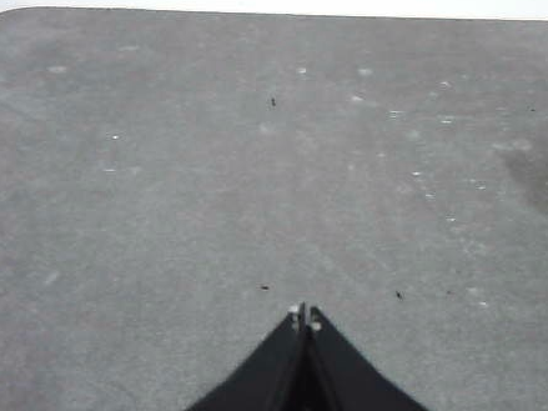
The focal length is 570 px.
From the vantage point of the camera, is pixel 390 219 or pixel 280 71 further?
pixel 280 71

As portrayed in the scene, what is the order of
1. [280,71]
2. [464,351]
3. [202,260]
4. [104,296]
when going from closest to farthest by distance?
[464,351] < [104,296] < [202,260] < [280,71]

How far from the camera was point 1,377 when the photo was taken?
0.26 metres

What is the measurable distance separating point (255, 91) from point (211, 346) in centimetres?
30.5

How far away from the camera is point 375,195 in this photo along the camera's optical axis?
1.257 ft

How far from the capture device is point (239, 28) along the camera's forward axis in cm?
68.1

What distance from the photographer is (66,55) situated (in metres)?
0.60

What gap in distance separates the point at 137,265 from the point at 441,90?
1.134 feet

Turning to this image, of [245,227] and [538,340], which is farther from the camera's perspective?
[245,227]

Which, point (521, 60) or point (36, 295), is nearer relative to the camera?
point (36, 295)

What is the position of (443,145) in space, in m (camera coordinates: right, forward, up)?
(0.134, 0.442, 0.047)

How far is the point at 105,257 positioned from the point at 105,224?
0.109ft

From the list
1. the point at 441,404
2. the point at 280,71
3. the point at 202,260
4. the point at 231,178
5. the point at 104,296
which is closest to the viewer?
the point at 441,404

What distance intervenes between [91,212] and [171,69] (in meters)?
0.25

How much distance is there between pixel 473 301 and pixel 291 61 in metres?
0.37

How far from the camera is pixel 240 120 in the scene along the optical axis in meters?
0.48

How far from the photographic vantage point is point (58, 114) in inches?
18.93

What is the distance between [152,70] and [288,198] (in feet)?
0.85

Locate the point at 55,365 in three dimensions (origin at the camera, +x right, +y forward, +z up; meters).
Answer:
(-0.099, 0.265, -0.073)

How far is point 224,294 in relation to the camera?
30.3cm

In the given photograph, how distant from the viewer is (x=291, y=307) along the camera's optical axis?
0.963 ft

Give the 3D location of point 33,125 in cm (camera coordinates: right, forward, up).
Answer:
(-19.1, 46.5, 6.4)

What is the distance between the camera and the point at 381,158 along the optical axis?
1.398 feet
